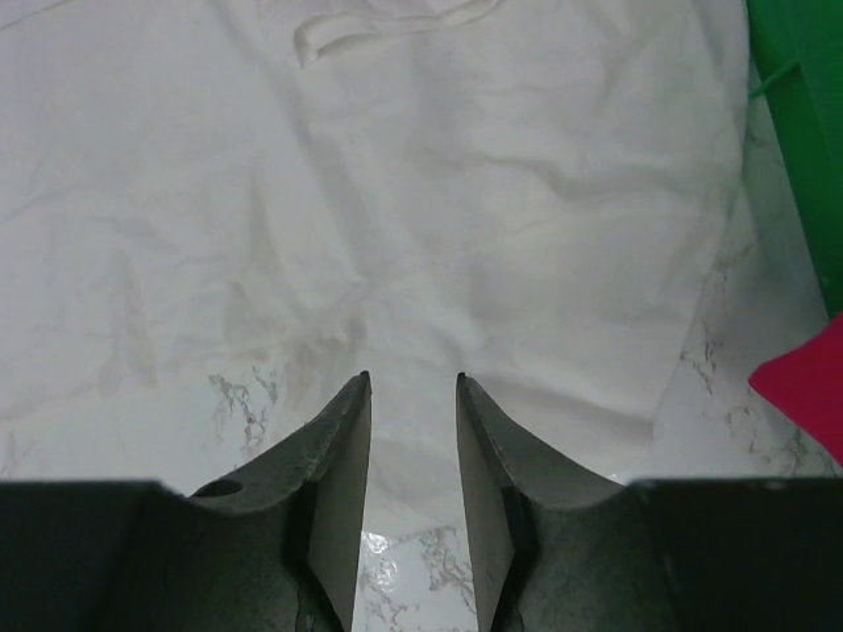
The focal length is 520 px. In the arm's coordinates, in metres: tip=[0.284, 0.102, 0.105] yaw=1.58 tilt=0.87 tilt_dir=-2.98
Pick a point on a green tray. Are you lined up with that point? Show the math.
Green tray: at (797, 33)
Where the gripper would land if lowered straight down: (450, 360)
Error right in the image ≈ 0.120 m
Error up in the image ≈ 0.111 m
Image right, in the arm's axes = (cos(yaw), sin(yaw)) = (cos(1.58), sin(1.58)) = (-0.009, 1.000)
Image up, in the arm's axes = (-sin(yaw), cos(yaw)) = (-1.000, -0.009)
Move = error right × image right + error up × image up = 0.120 × (-0.009, 1.000) + 0.111 × (-1.000, -0.009) = (-0.112, 0.119) m
Target = tip + move = (0.284, 0.102) + (-0.112, 0.119) = (0.172, 0.221) m
Length of the move = √((-0.112)² + 0.119²) = 0.163 m
Lined up (within 0.02 m)? 0.163 ≥ 0.02, so no
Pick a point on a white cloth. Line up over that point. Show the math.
White cloth: at (490, 198)
Where the gripper would land if lowered straight down: (450, 360)
Error right in the image ≈ 0.020 m
Error up in the image ≈ 0.075 m
Image right, in the arm's axes = (cos(yaw), sin(yaw)) = (cos(1.58), sin(1.58)) = (-0.009, 1.000)
Image up, in the arm's axes = (-sin(yaw), cos(yaw)) = (-1.000, -0.009)
Move = error right × image right + error up × image up = 0.020 × (-0.009, 1.000) + 0.075 × (-1.000, -0.009) = (-0.075, 0.019) m
Target = tip + move = (0.284, 0.102) + (-0.075, 0.019) = (0.209, 0.121) m
Length of the move = √((-0.075)² + 0.019²) = 0.077 m
Already lined up (within 0.02 m)? 0.077 ≥ 0.02, so no
